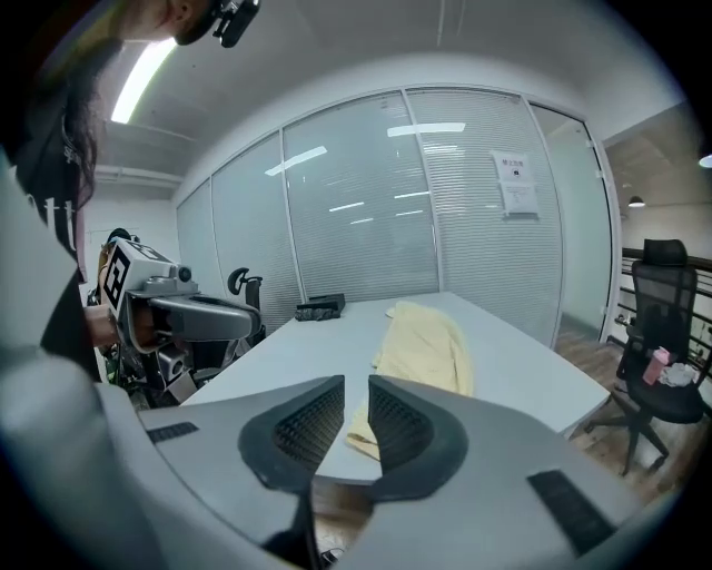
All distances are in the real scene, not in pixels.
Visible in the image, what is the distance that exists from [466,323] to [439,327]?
0.131 meters

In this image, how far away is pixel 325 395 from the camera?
8.7cm

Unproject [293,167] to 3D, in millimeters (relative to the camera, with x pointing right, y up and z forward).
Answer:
(-525, 1008, 1168)

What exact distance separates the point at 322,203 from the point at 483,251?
120.7 cm

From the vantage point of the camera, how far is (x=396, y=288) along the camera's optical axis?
1.176m

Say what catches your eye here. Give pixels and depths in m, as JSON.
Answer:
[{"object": "pants", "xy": [428, 345], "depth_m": 0.459}]

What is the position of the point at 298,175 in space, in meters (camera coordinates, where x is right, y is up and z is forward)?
(-0.468, 0.923, 1.172)

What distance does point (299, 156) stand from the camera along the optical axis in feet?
3.724

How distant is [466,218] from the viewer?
966 millimetres

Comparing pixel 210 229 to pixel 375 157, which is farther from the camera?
pixel 210 229

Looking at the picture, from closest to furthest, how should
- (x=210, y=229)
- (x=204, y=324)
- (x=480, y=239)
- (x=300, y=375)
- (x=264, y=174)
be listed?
(x=204, y=324), (x=300, y=375), (x=480, y=239), (x=264, y=174), (x=210, y=229)

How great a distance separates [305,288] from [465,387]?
127.4 centimetres

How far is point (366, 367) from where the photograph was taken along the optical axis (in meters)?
0.432

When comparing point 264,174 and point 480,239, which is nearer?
point 480,239

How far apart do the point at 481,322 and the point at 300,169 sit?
1554 mm

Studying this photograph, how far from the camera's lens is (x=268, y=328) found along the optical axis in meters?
1.553

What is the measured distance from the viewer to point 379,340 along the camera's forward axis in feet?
1.886

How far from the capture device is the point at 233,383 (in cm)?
39.5
